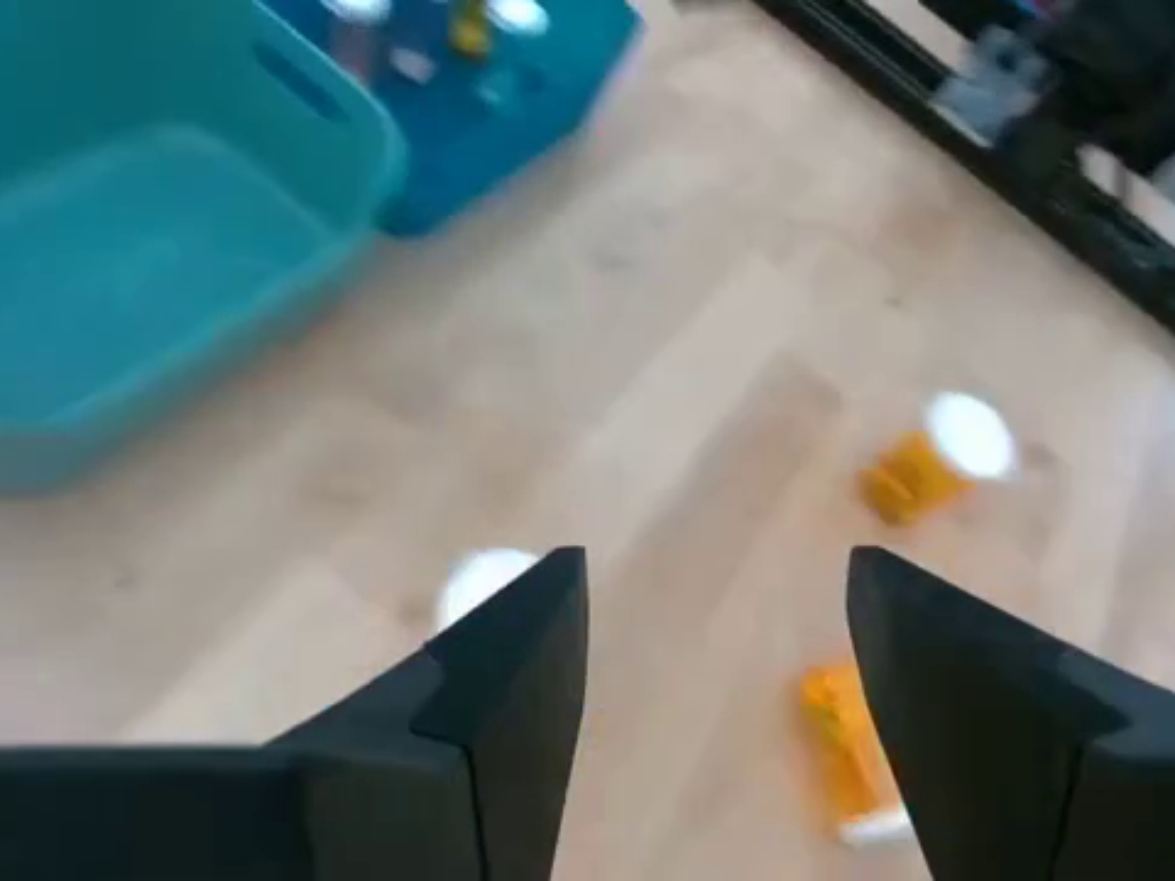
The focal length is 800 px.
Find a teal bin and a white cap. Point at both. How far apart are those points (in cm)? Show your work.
Teal bin: pixel (135, 162), depth ≈ 34.9 cm
White cap: pixel (968, 429), depth ≈ 37.2 cm
Gap across the image ≈ 39.7 cm
Depth gap = 37.2 − 34.9 = 2.3 cm
Total distance = √(gap across the image² + depth gap²) = √(39.7² + 2.3²) = 39.8 cm
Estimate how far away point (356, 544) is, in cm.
31.1
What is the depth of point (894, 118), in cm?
60.4
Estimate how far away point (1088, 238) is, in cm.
59.3
